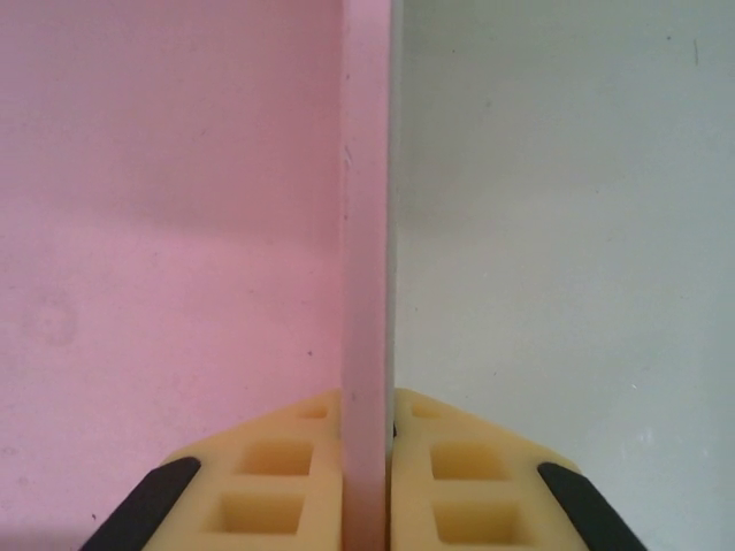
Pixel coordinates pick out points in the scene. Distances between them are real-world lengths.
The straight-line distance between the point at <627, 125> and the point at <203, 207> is 141 millimeters.
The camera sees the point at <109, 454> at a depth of 146 millimeters.
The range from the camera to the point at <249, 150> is 138 millimeters.
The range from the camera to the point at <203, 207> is 140 millimeters.
